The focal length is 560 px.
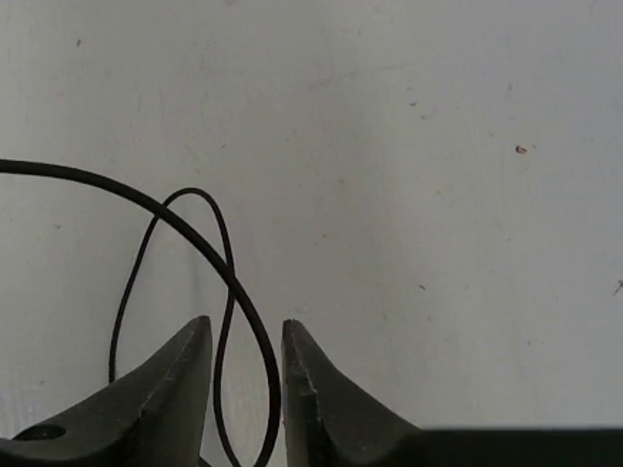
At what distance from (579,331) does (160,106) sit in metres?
0.245

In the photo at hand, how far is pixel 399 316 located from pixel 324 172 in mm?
81

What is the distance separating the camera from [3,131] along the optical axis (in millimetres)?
249

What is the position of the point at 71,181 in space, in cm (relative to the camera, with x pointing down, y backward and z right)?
(-2.4, -25.1, -11.0)

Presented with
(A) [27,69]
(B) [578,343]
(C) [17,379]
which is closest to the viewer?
(C) [17,379]

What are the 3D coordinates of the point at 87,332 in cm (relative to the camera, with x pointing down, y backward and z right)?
(4.3, -23.4, -9.7)

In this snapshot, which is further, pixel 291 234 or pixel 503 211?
pixel 503 211

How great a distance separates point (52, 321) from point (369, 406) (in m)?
0.186

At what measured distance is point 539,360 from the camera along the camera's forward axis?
28.9 cm

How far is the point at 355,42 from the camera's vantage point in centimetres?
31.5

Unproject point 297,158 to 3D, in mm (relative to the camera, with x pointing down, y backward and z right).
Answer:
(-37, -285, -8)

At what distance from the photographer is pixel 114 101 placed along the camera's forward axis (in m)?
0.268

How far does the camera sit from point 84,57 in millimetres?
270

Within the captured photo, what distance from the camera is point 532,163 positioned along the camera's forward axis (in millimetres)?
323

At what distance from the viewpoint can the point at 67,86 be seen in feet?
0.865

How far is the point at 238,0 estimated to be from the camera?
302 millimetres

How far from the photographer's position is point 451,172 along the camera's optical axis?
307 mm

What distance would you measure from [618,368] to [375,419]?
0.878 feet

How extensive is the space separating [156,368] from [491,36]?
0.307 meters

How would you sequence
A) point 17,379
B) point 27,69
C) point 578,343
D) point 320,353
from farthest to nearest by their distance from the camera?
point 578,343 → point 27,69 → point 17,379 → point 320,353

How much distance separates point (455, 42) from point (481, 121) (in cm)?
5.0

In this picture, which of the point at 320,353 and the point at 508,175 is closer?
the point at 320,353
